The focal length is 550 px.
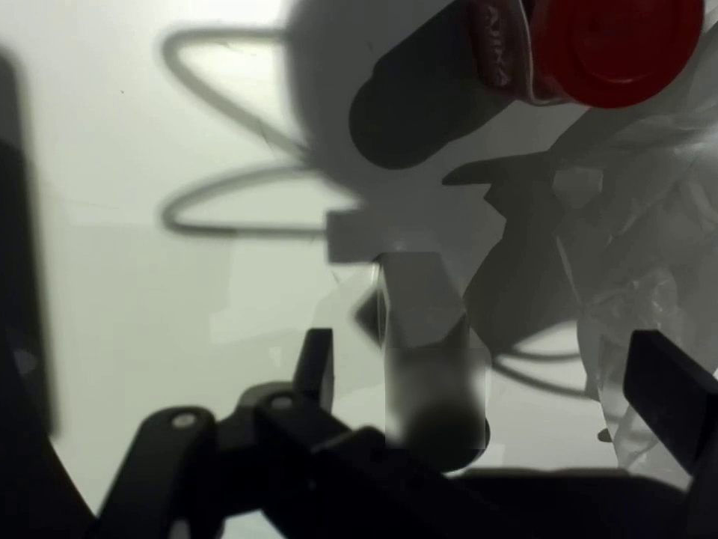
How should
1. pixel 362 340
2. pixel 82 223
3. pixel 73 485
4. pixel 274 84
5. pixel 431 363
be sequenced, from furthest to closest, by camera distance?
pixel 73 485
pixel 362 340
pixel 82 223
pixel 274 84
pixel 431 363

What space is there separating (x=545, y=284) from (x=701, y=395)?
7.12 inches

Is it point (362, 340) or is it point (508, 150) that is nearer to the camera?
point (508, 150)

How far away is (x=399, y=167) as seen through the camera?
0.272m

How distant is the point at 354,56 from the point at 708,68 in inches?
5.89

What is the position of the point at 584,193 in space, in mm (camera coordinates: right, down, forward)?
(97, -33, 232)

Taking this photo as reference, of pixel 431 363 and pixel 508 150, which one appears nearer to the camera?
pixel 431 363

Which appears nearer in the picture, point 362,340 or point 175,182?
point 175,182

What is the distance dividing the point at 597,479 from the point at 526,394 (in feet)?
0.807

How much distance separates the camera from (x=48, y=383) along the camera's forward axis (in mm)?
318

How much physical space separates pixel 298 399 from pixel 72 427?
0.894 feet

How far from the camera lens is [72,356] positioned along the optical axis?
31.2 centimetres

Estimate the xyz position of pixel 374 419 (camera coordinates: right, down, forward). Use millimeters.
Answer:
(10, 92, 335)

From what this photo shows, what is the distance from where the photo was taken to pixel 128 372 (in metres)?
0.317

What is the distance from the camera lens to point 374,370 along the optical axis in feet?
1.050

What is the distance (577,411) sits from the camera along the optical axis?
0.337 m

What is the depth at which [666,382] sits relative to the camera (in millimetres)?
135

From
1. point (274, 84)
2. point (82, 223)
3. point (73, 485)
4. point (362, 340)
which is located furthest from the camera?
point (73, 485)

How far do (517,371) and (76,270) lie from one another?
0.821 feet

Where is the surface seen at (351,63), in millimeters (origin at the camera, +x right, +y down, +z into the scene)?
(-3, -94, 252)

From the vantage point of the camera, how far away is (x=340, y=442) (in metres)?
0.095

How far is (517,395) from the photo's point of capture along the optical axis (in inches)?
13.00

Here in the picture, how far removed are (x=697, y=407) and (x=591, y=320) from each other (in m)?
0.103
